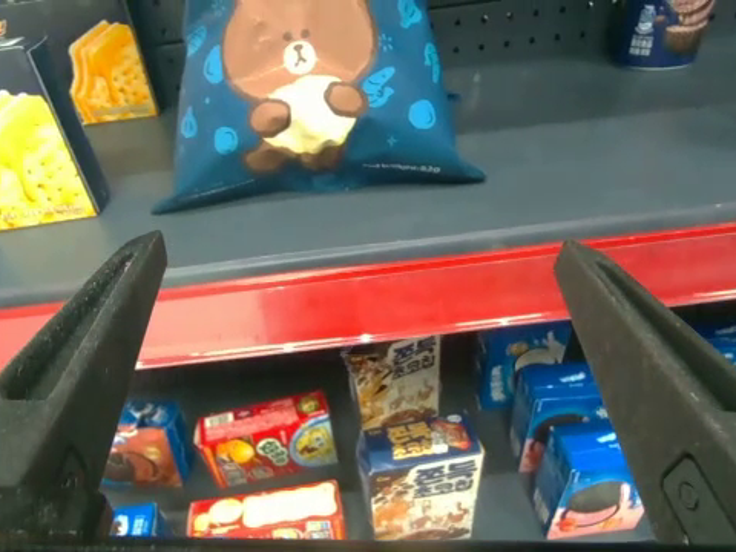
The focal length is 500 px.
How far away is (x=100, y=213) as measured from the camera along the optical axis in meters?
0.321

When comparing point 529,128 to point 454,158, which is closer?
point 454,158

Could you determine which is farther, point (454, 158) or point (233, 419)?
point (233, 419)

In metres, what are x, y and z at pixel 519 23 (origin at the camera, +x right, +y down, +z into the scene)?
(0.142, -0.240, 0.495)

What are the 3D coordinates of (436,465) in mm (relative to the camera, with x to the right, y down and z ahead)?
(60, 171, 458)

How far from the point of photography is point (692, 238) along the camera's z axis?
0.289 m

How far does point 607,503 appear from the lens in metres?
0.525

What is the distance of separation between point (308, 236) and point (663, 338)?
0.685 ft

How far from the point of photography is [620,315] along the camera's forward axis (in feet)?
0.346

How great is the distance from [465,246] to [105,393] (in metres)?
0.218

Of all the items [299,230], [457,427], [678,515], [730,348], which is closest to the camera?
[678,515]

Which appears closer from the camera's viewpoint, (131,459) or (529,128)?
(529,128)

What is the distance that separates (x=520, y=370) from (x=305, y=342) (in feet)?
1.399

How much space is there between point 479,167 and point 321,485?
35.1 centimetres

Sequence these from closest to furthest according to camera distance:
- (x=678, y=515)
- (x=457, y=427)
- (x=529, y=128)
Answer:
(x=678, y=515)
(x=529, y=128)
(x=457, y=427)

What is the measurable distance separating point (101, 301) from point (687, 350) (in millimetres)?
112

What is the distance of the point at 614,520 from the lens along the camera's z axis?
0.549 meters

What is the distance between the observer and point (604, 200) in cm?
30.4

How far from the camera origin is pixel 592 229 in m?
0.286

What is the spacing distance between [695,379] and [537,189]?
0.240m

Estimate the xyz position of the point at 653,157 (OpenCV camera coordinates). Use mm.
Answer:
(183, -77, 342)

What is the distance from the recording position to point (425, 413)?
0.657 metres

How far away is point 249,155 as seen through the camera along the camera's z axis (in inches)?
11.09
